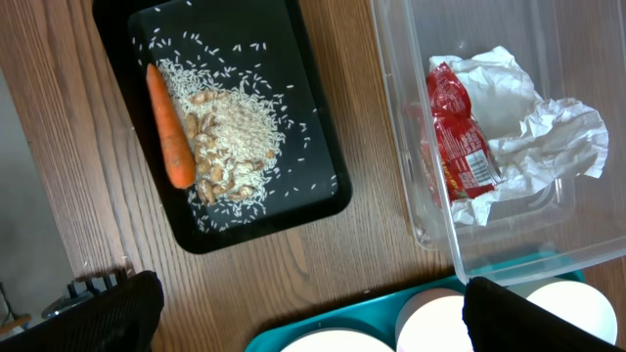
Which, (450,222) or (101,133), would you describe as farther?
(101,133)

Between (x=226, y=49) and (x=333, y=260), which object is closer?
(x=226, y=49)

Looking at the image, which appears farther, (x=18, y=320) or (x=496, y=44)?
(x=18, y=320)

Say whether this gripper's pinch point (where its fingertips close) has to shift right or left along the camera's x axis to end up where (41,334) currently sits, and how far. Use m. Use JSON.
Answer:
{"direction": "left", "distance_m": 0.050}

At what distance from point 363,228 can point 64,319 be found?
12.71 inches

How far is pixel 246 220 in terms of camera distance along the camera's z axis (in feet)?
1.17

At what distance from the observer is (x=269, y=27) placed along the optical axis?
1.093 feet

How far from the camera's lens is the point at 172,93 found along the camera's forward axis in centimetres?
33.4

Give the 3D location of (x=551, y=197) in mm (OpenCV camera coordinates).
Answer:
(277, 23, 368)

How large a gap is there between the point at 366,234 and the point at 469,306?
0.28 metres

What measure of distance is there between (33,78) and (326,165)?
32.4 cm

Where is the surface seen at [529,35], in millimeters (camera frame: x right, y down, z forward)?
(235, -154, 343)

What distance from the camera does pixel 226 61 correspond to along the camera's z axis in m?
0.34

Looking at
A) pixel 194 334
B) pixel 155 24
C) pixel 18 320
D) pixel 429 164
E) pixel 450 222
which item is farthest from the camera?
pixel 18 320

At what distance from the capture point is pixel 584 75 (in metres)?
0.36

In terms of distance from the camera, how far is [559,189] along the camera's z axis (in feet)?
1.20

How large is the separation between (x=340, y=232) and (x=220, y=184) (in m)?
0.14

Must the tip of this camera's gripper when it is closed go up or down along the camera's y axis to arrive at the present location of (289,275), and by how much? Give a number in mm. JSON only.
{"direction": "down", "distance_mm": 81}

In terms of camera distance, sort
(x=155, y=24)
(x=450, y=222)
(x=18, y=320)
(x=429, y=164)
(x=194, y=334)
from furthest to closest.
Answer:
(x=18, y=320)
(x=194, y=334)
(x=155, y=24)
(x=429, y=164)
(x=450, y=222)

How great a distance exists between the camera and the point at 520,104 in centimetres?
29.3

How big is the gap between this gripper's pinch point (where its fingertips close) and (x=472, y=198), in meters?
0.25

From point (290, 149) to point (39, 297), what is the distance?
116.5 cm

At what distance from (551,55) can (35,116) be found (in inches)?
22.25

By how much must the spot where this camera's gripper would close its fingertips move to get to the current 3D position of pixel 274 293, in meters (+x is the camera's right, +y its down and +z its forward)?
(-0.046, 0.104, 0.278)

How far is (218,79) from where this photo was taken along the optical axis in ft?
1.10

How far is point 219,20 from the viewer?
1.084 feet

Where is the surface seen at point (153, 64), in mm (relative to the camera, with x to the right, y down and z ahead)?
(-170, -119, 332)
